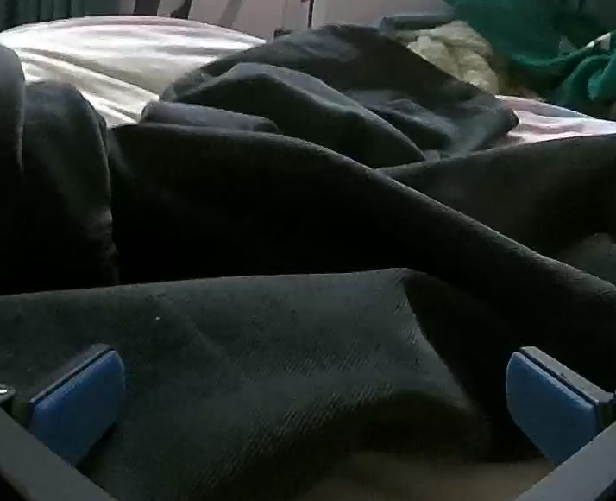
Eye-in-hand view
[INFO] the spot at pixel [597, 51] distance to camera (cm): 136
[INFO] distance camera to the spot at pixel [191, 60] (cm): 58
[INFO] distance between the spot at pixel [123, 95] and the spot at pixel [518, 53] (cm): 123
